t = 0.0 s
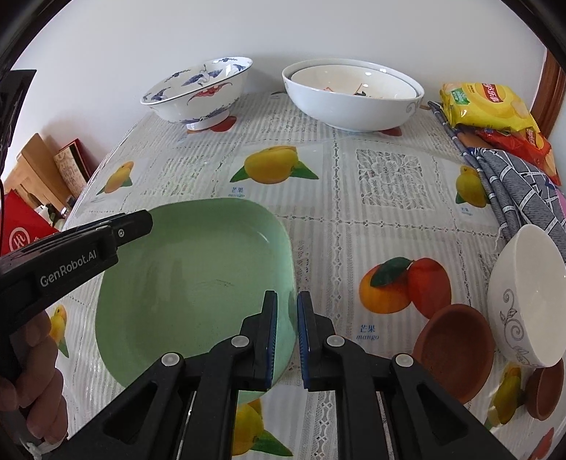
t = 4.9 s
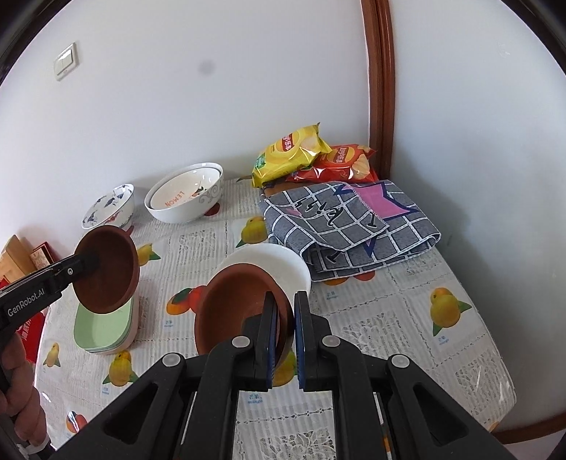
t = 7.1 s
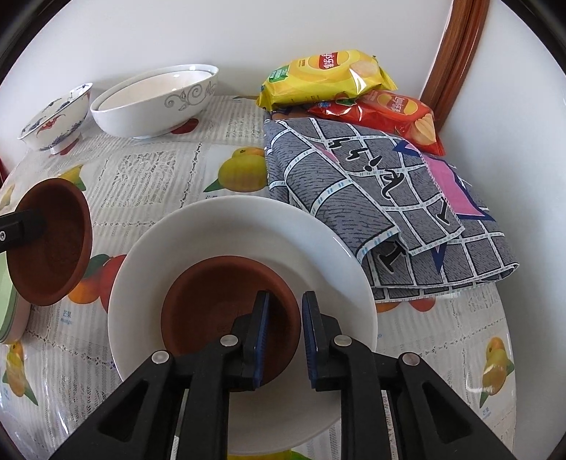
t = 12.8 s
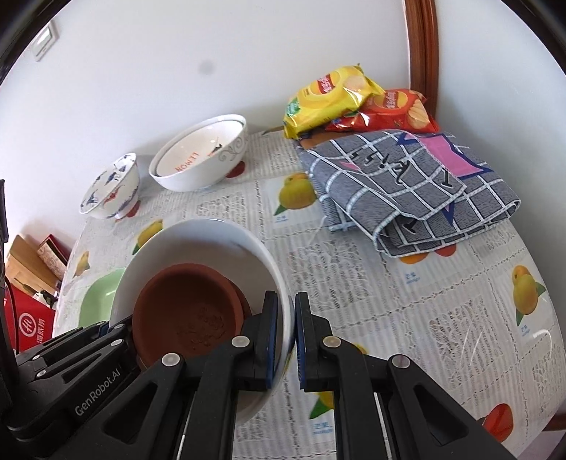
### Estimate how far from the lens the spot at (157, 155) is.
38.3 cm

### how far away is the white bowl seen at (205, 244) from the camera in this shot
13.8 cm

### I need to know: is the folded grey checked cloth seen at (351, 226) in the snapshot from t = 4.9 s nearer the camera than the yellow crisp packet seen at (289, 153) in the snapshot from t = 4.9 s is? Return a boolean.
true

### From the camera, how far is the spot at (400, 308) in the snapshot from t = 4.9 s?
26.1 cm

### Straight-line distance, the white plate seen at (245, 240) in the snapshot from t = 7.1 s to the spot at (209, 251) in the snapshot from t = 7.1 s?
2.1 cm

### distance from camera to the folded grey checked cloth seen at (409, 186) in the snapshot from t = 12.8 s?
24.0 cm

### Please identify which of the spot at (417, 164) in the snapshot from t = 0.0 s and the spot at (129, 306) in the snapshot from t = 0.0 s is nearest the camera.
the spot at (129, 306) in the snapshot from t = 0.0 s

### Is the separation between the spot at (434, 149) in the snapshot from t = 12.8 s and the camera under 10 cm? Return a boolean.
false

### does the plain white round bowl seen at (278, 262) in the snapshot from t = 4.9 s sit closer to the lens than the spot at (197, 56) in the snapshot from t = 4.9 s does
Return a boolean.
true

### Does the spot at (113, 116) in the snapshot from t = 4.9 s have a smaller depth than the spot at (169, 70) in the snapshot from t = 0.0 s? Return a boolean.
false

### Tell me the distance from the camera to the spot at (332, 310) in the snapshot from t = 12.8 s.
20.5 cm

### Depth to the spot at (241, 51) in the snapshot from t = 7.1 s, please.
30.5 cm

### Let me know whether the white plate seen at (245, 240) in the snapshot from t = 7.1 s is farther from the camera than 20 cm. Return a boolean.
false

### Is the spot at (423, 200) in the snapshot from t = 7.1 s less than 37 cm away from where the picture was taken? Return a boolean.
true

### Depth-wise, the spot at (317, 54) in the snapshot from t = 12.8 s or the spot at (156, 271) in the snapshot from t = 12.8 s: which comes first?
the spot at (156, 271) in the snapshot from t = 12.8 s

